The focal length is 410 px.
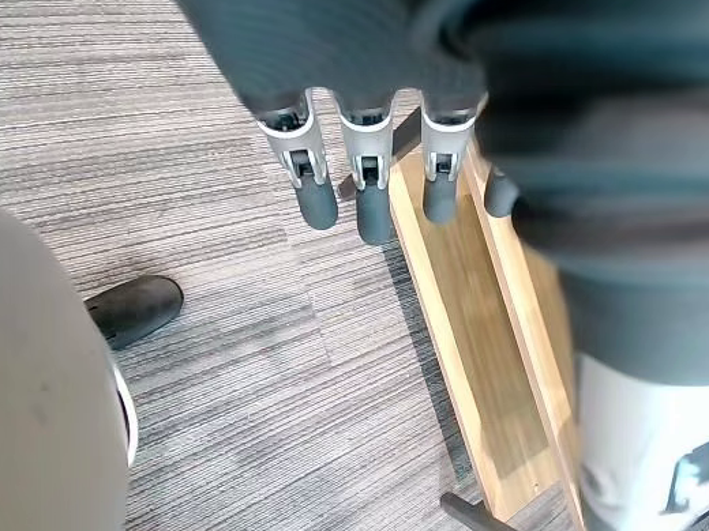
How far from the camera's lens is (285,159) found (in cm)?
13.5

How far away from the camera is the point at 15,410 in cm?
12.2

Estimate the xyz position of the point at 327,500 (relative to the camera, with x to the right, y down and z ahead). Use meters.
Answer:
(-0.036, 0.327, 0.557)

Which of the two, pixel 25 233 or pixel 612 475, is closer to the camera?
pixel 612 475

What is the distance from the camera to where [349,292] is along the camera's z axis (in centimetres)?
60.8

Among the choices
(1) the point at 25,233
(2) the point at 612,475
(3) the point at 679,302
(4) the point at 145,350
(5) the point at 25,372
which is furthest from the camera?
(4) the point at 145,350

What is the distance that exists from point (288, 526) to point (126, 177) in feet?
1.585

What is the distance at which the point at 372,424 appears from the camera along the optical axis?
59.6 centimetres

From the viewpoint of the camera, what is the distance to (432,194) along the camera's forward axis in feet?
0.528

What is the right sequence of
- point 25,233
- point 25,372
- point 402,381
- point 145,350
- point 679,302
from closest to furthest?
point 679,302 < point 25,372 < point 25,233 < point 145,350 < point 402,381

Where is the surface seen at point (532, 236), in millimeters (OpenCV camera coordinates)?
(27, -4, 60)

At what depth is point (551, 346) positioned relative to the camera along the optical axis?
0.382 meters

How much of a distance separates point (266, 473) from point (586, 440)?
538 millimetres

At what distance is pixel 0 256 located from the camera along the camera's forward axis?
0.150m

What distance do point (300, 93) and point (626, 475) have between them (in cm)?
9.6

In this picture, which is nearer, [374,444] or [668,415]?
[668,415]

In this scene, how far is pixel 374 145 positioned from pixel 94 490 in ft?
0.479

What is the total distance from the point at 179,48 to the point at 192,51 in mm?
16

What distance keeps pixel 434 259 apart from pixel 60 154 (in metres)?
0.451

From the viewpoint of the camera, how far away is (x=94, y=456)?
0.143 metres

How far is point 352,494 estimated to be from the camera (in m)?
0.571

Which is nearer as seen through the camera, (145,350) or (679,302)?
(679,302)

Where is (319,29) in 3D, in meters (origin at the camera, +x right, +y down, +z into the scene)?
(-0.005, -0.033, 0.060)
